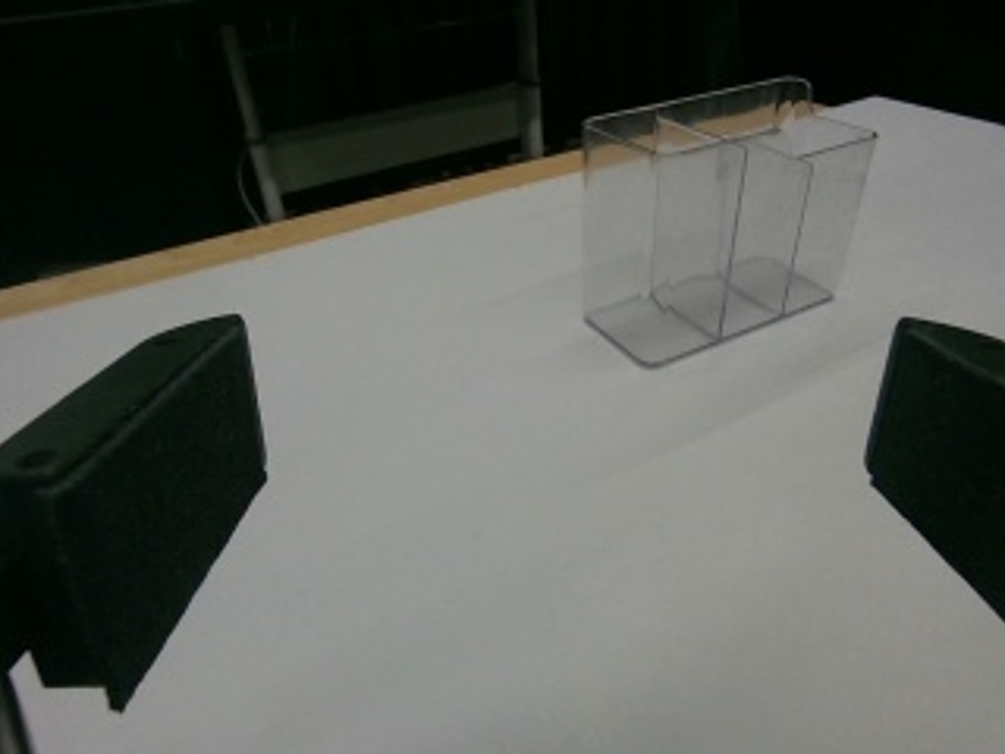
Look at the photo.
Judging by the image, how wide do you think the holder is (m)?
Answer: I'd estimate 0.134 m.
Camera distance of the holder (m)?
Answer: The depth is 0.280 m.
